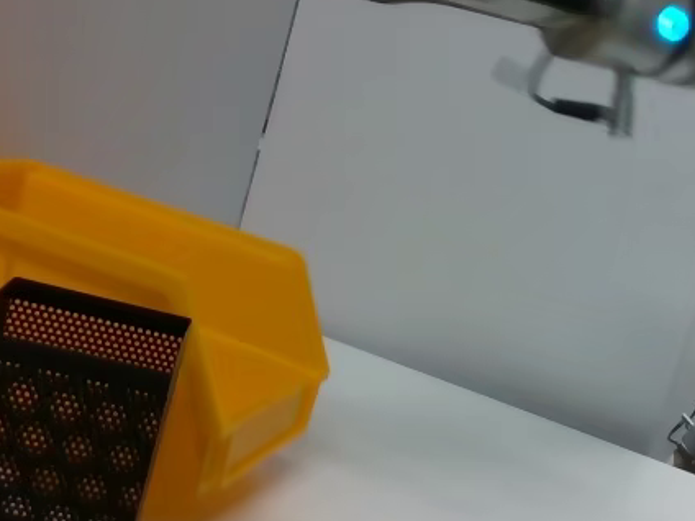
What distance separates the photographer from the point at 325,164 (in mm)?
882

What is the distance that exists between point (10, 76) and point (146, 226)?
0.112 m

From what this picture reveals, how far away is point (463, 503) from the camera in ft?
1.958

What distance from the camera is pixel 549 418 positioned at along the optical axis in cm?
85.4

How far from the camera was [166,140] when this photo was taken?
75.1 centimetres

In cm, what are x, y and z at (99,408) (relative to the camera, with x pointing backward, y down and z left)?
(-34.4, 5.0, 8.4)

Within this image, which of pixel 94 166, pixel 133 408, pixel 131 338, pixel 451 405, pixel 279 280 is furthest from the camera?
pixel 451 405

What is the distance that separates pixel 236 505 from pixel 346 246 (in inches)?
15.76

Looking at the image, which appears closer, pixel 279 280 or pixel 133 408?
pixel 133 408

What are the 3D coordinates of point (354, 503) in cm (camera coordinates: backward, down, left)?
(-55.3, 13.5, -0.4)

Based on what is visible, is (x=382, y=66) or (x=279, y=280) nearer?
(x=279, y=280)

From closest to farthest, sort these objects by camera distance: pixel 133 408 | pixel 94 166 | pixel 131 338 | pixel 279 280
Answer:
1. pixel 133 408
2. pixel 131 338
3. pixel 279 280
4. pixel 94 166

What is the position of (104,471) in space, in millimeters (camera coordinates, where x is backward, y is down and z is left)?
(-350, 73, 84)

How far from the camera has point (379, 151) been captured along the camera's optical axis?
86.7cm

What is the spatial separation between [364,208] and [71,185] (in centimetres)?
33.2

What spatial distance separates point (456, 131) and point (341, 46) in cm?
12.4

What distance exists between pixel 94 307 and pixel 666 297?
1.803 feet

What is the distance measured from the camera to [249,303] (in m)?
0.567

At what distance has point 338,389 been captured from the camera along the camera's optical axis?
0.747 metres

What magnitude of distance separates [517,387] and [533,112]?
23.7 centimetres

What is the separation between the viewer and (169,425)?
0.442 metres

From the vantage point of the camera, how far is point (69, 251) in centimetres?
44.9

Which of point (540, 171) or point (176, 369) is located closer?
point (176, 369)
